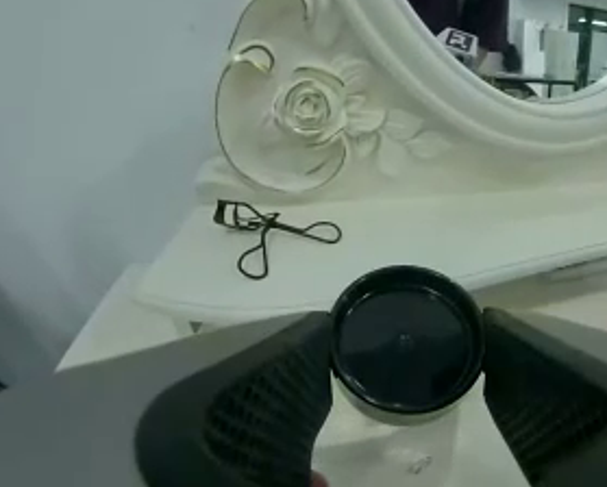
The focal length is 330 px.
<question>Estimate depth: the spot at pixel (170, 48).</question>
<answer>11.3 in</answer>
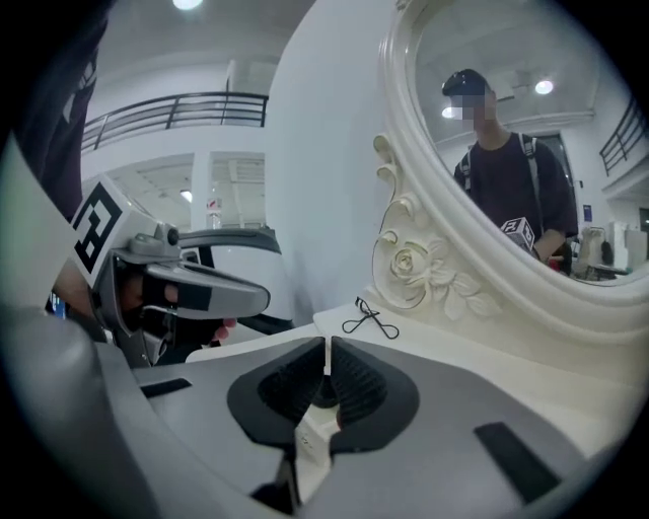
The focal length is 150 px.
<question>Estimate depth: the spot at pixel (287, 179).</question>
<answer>36.0 in</answer>
